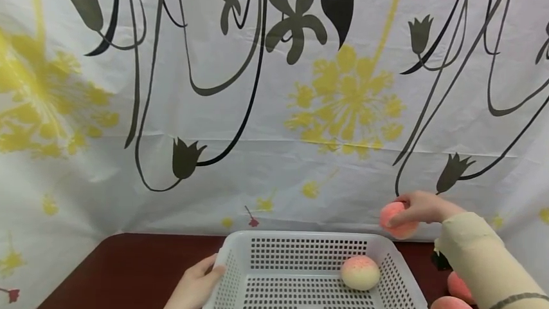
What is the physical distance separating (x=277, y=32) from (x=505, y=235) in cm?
74.4

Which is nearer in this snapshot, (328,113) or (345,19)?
(345,19)

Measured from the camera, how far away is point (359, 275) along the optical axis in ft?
1.861

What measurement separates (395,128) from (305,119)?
0.191 m

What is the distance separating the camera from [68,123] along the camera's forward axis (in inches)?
23.51

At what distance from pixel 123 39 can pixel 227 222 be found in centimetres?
45.5

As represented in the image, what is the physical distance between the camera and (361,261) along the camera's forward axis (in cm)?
57.8

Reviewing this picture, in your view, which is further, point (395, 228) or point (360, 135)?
point (360, 135)

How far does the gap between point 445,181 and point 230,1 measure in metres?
0.593

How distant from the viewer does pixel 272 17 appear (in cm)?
56.3

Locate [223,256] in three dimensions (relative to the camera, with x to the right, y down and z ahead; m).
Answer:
(-0.094, 0.210, 0.564)

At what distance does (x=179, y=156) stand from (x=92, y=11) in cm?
29.4

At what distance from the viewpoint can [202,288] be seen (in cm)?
46.3

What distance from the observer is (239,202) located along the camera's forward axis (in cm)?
73.1

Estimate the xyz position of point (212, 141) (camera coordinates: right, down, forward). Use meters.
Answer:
(-0.124, -0.028, 0.651)

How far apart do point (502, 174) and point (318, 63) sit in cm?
51.5

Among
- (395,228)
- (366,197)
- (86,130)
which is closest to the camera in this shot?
(395,228)

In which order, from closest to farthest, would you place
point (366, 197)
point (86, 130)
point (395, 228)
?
point (395, 228)
point (86, 130)
point (366, 197)

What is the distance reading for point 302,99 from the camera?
62.7 cm

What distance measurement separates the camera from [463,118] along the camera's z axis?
609 mm

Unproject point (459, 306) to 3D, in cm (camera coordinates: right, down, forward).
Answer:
(32.2, 29.4, 48.0)

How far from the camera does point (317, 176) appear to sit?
69.7 cm
